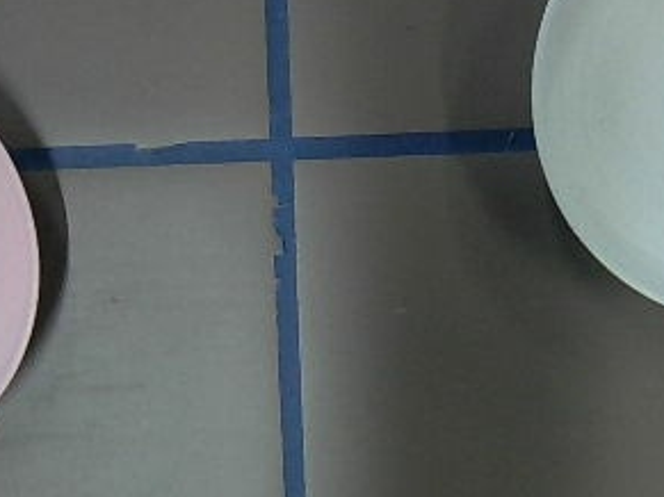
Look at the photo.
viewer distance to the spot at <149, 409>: 19.4 in
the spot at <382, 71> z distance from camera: 18.6 in
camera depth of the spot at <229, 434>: 19.4 in
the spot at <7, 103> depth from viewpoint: 18.8 in
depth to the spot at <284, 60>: 18.6 in
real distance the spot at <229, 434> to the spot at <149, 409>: 1.6 in
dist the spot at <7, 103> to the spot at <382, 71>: 6.6 in
